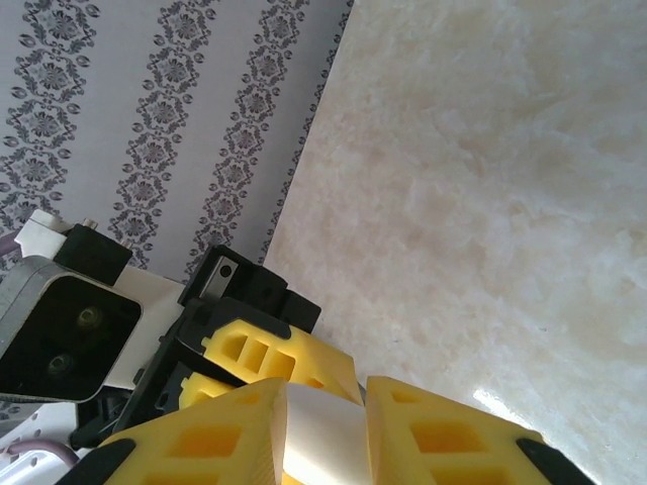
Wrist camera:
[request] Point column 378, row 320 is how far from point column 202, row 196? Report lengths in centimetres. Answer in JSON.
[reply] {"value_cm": 36.1}
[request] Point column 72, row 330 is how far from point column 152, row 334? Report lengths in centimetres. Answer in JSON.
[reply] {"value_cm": 4.6}
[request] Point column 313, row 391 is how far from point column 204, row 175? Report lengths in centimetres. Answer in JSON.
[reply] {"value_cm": 58.0}
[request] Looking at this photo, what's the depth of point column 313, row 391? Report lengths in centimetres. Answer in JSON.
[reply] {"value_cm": 11.8}
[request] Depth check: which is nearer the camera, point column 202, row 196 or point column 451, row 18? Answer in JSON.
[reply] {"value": "point column 451, row 18"}
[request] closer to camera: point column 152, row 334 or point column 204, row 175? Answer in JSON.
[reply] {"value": "point column 152, row 334"}
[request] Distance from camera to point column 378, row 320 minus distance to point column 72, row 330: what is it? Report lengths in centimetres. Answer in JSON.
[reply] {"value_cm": 34.8}
